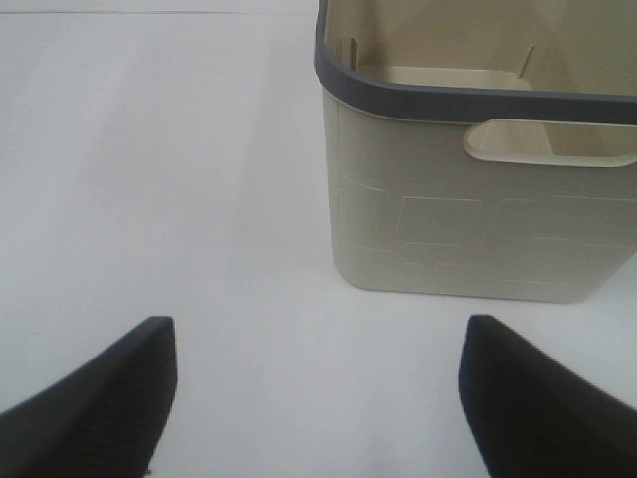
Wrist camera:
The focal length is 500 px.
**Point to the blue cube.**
I can't answer that: there isn't a blue cube in the photo.

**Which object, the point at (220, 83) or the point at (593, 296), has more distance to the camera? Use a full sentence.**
Looking at the point at (220, 83) and the point at (593, 296), the one further back is the point at (220, 83).

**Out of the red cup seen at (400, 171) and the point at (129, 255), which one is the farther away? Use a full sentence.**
The camera can't see the red cup from here.

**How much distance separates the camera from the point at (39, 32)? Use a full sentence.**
Measured from the camera, the point at (39, 32) is 63.9 cm away.

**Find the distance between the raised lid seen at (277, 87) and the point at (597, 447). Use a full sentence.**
I can't spot any raised lid.

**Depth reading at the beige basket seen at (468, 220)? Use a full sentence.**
The image puts the beige basket seen at (468, 220) at a depth of 31.6 cm.

